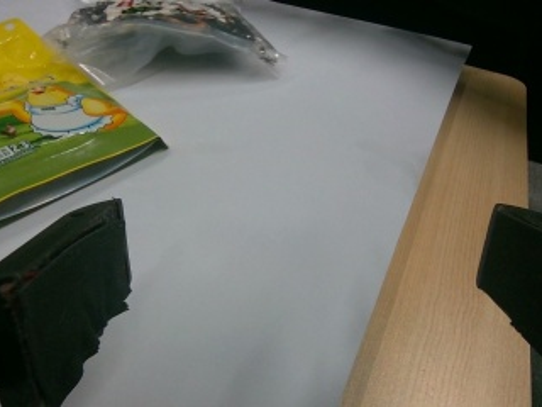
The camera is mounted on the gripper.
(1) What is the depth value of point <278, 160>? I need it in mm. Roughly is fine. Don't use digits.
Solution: Two hundred thirty-seven millimetres
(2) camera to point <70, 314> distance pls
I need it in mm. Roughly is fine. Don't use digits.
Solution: Sixty-six millimetres
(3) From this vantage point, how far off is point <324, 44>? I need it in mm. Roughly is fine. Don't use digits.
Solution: Three hundred ninety-nine millimetres
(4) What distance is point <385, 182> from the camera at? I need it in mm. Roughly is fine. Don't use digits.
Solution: Two hundred thirty-one millimetres
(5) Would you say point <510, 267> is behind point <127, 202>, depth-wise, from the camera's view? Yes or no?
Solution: No
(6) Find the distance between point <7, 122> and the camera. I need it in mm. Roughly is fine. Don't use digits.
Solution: Two hundred millimetres
